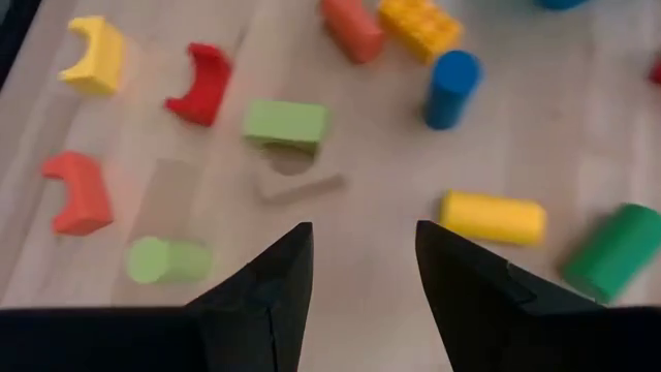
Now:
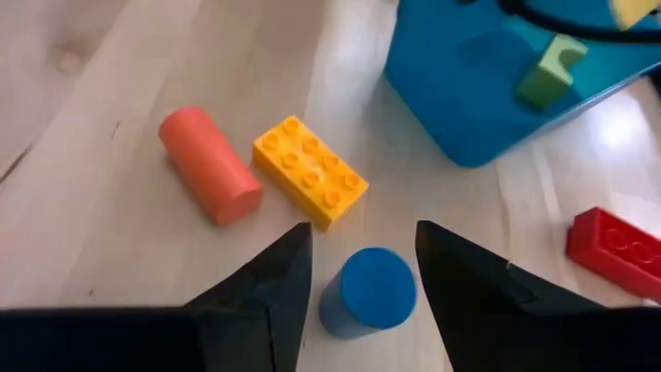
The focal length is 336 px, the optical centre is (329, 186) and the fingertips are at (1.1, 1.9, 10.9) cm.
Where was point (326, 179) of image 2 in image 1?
[429, 24]
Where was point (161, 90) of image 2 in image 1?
out of view
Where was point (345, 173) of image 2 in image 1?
[443, 18]
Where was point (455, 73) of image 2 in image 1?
out of view
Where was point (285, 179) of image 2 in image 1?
[400, 28]
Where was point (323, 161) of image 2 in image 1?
[427, 12]
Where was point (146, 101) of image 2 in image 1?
out of view
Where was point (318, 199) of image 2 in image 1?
[422, 39]
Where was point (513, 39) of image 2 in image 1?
out of view
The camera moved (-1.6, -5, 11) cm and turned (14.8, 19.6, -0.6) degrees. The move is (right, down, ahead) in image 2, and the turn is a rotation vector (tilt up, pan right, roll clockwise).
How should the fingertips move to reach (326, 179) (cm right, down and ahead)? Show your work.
Same point in image 1: (429, 24)
Lens distortion: small
With the camera's turn undone = (429, 24) rotated by (-14.8, -19.6, 0.6) degrees = (309, 126)
Disparity in y = 126 - 179 = -53 px
Pixels from centre = 126 - 186 = -60 px
Depth = (focal length * move down - pixels from centre * move ahead) / disparity = (336 * (-5) - (-60) * 11) / (-53) = (-1680 - (-660)) / (-53) = -1020 / (-53) = 19.2 cm
Right of the camera = (x - centre x) * depth / focal length = (326 - 329) * 19.2 / 336 = -0.2 cm
Down from the camera = (y - centre y) * depth / focal length = (179 - 186) * 19.2 / 336 = -0.4 cm
From the fingertips = (right, down, depth) - fingertips = (-0.2, -0.4, 19.2) - (1.1, 1.9, 10.9) = (-1.3, -2.3, 8.3) cm
Between the fingers? no
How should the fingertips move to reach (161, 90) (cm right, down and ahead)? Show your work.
Same point in image 1: out of view, so can't triangulate
Depth ~ 21.6 cm
Right of the camera = (x - centre x) * depth / focal length = (161 - 329) * 21.6 / 336 = -10.8 cm
Down from the camera = (y - centre y) * depth / focal length = (90 - 186) * 21.6 / 336 = -6.2 cm
From the fingertips = (right, down, depth) - fingertips = (-10.8, -6.2, 21.6) - (1.1, 1.9, 10.9) = (-11.9, -8.1, 10.7) cm
Between the fingers? no
